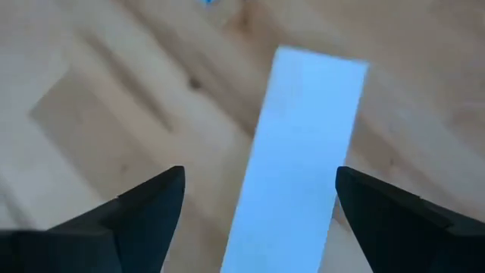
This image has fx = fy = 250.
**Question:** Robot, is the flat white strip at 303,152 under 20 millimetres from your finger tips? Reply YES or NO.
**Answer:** NO.

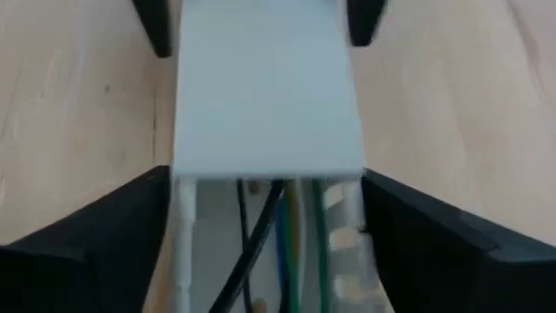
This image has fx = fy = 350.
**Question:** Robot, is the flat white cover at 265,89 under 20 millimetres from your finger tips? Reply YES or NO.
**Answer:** NO.

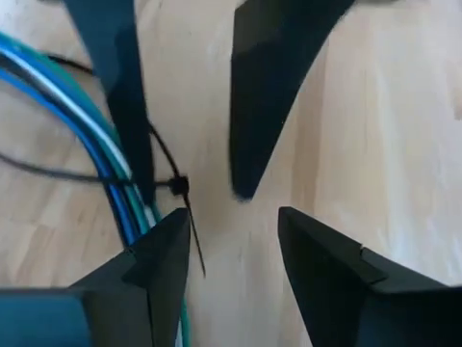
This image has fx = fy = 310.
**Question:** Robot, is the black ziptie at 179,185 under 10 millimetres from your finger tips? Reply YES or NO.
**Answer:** NO.

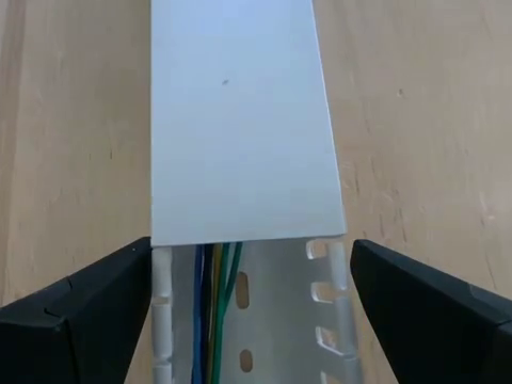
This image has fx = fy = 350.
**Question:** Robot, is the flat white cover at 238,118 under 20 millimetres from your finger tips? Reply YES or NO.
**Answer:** NO.

